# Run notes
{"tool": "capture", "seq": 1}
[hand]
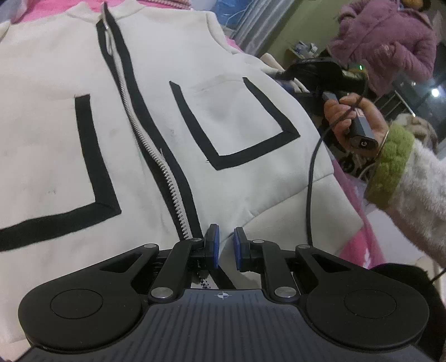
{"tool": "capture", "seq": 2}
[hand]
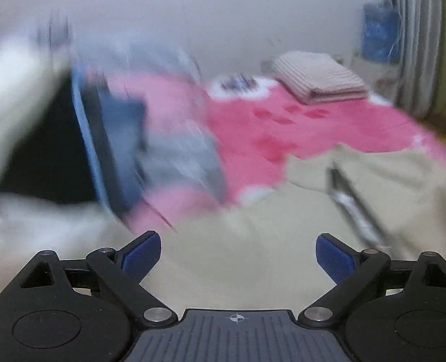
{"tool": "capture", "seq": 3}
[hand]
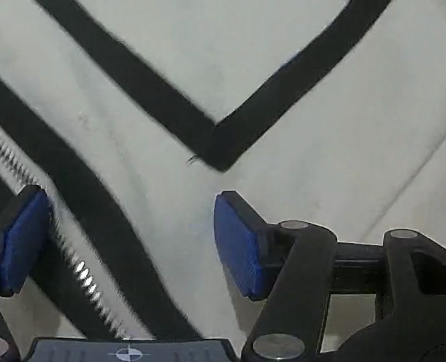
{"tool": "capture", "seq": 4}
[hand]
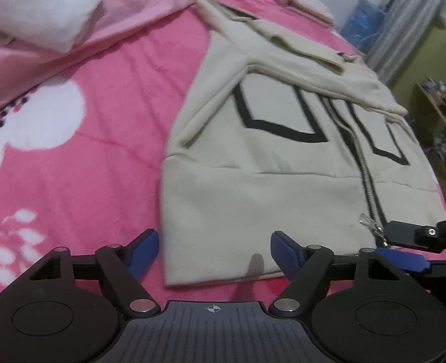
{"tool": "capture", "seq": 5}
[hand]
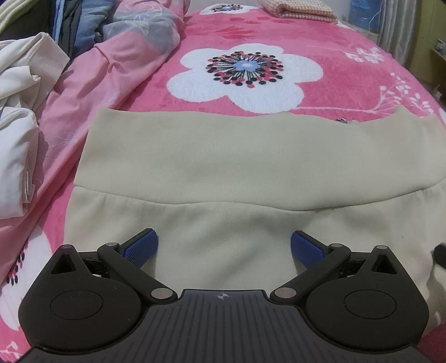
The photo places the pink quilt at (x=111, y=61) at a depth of 233 mm.
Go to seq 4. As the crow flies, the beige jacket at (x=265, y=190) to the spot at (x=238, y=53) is 199 mm.
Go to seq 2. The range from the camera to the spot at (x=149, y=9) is 1257 mm.
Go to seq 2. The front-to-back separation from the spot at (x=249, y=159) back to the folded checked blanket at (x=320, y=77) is 161 mm.
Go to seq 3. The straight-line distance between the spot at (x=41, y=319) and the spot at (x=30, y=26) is 126 mm.
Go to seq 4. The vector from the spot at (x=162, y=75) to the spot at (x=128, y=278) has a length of 232 mm.
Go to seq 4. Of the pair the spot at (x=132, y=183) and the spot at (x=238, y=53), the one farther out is the spot at (x=238, y=53).
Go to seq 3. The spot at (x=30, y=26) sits 198 mm from the camera.
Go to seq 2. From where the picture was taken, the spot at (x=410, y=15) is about 1131 mm away.
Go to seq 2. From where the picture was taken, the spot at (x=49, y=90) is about 291 mm away.
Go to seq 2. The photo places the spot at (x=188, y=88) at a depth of 592 mm.
